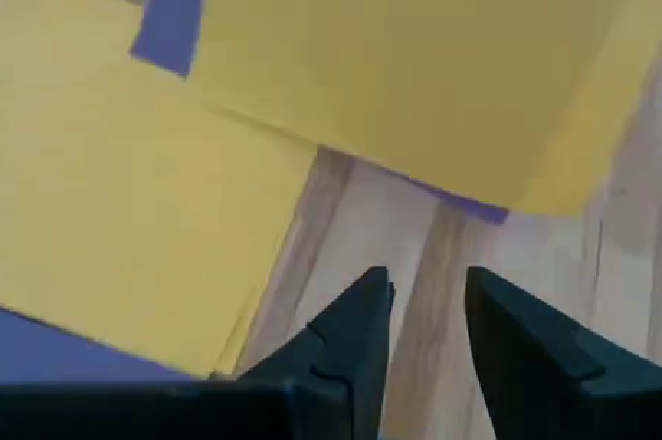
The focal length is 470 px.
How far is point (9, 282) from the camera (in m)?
0.28
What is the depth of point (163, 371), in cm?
27.8
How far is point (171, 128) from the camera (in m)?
0.33
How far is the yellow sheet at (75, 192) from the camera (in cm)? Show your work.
Actual size ≈ 19.4 cm
Edge pixels: (29, 316), (128, 55)
Size in pixels = √((128 - 29)² + (316 - 55)²) = 279 px
Depth = focal length · actual size / size in pixels = 470 · 19.4 / 279 = 32.7 cm
